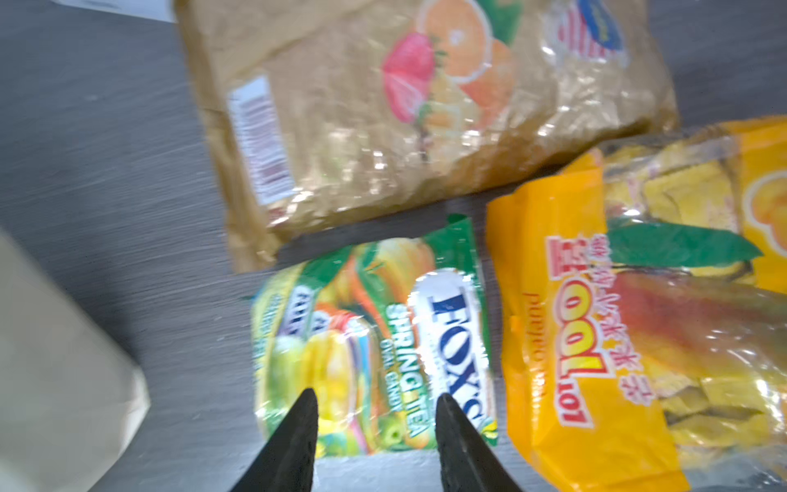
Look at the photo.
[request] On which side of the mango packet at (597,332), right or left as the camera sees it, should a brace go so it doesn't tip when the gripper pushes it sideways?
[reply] right
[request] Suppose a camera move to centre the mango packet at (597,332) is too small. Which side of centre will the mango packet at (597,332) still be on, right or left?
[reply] right
